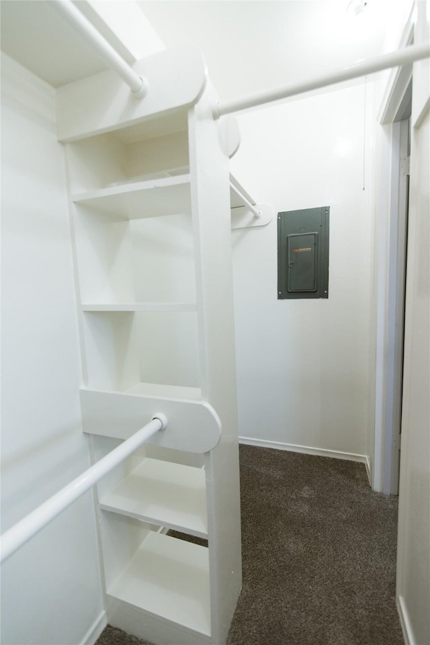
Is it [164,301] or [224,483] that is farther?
[164,301]

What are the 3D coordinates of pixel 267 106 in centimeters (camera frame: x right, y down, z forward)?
(39, -158, 212)

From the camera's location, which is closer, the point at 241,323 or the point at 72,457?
the point at 72,457

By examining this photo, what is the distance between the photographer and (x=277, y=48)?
5.11 ft

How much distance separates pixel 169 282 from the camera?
200 centimetres

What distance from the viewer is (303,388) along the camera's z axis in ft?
7.53

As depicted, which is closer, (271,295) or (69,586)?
(69,586)

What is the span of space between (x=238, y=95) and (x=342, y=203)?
103cm

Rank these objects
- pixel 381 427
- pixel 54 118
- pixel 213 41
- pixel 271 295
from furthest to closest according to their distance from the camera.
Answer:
pixel 271 295, pixel 381 427, pixel 213 41, pixel 54 118

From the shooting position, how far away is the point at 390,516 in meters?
1.67

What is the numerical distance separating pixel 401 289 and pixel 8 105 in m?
1.91

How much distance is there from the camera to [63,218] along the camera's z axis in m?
1.03

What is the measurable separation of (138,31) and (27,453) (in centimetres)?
138

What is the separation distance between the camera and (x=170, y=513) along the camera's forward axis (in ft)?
3.57

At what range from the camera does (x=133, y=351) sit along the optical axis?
4.57 ft

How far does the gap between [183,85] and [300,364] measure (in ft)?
6.30

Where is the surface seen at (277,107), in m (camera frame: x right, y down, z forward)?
(0.46, -1.57, 2.11)

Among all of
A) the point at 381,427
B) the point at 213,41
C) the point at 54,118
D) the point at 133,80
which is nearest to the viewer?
the point at 133,80

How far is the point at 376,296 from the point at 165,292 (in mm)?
1342

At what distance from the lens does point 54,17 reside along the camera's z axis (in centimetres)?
73

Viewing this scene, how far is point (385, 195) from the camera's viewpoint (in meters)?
1.64

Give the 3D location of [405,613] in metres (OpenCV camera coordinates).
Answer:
(0.74, 1.13, 1.12)

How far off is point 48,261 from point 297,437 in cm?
219
